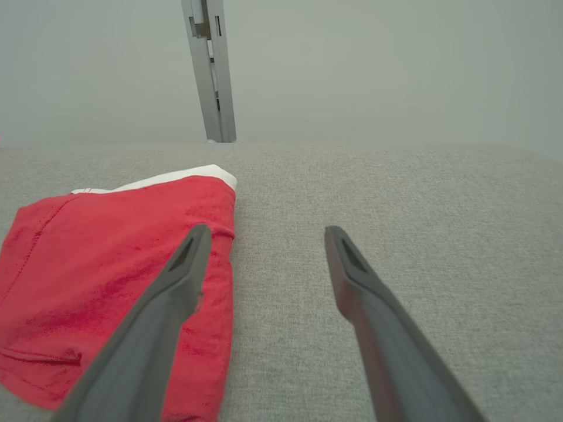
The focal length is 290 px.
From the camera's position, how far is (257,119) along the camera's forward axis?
26.95 inches

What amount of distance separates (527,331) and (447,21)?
0.59 meters

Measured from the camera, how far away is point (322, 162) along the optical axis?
35.8 centimetres

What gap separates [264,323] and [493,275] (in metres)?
0.17

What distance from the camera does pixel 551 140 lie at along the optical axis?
2.300 ft

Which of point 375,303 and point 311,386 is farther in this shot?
point 311,386

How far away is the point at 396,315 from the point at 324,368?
11.4 cm

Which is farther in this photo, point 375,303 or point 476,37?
point 476,37

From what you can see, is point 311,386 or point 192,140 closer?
point 311,386

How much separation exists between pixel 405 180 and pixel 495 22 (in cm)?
48.7

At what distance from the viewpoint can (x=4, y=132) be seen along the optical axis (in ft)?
2.31

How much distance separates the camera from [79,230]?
183mm

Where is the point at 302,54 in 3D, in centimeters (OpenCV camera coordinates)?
(4.3, -32.3, 59.7)

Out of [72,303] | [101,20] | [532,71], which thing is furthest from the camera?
[532,71]

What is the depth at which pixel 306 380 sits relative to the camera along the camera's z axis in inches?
6.38

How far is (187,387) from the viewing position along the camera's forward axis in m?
0.14

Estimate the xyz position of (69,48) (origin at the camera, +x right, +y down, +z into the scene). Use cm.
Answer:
(-46.5, -35.8, 58.6)

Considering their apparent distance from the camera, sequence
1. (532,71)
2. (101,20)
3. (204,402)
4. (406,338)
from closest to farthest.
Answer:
(406,338) → (204,402) → (101,20) → (532,71)

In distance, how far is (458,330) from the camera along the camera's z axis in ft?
0.61

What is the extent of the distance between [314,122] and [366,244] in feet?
1.65

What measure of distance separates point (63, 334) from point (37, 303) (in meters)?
0.03

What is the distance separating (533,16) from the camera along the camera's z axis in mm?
551

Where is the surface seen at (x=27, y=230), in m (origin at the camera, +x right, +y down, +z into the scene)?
(-0.175, 0.013, 0.183)
